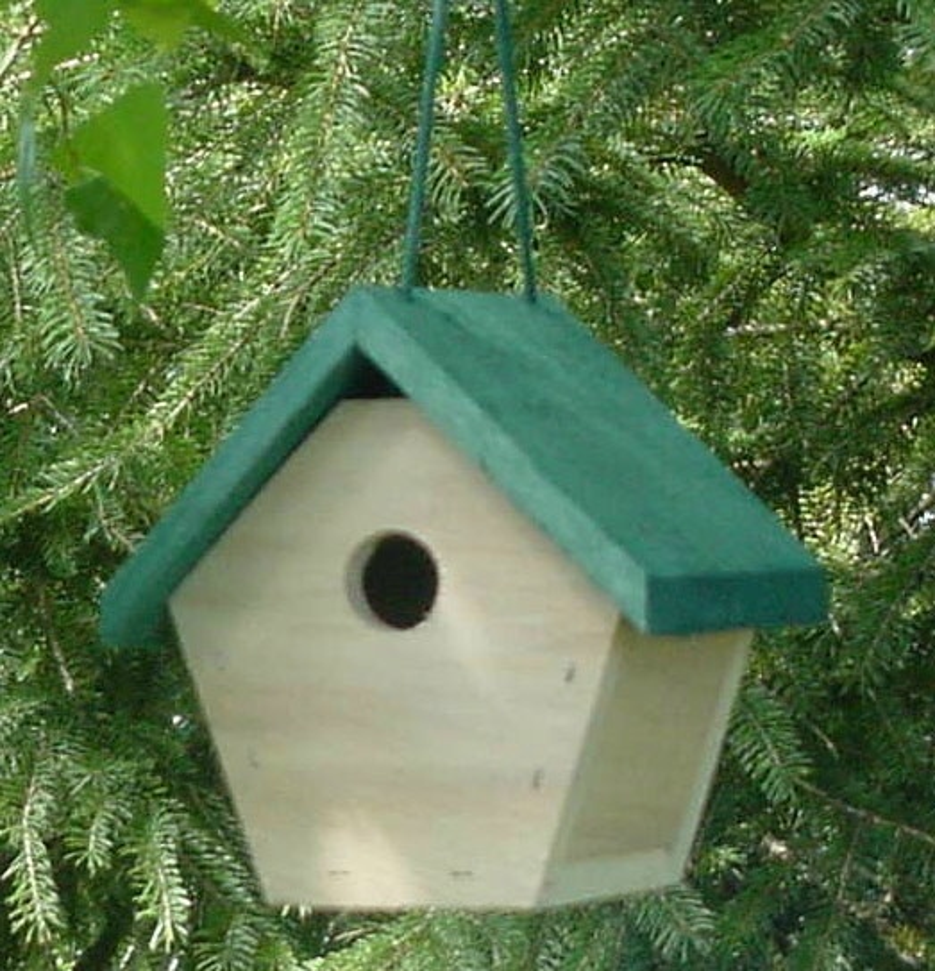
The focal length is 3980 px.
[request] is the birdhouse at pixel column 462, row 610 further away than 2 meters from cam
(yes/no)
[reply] no
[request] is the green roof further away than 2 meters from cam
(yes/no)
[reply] no
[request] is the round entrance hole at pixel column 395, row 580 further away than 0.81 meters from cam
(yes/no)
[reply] yes
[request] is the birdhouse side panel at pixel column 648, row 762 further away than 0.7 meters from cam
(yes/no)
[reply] yes
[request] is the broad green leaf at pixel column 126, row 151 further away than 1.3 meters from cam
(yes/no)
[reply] no
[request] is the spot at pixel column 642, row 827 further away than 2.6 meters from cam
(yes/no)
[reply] no
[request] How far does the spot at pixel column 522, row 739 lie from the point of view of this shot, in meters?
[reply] ~1.2 meters
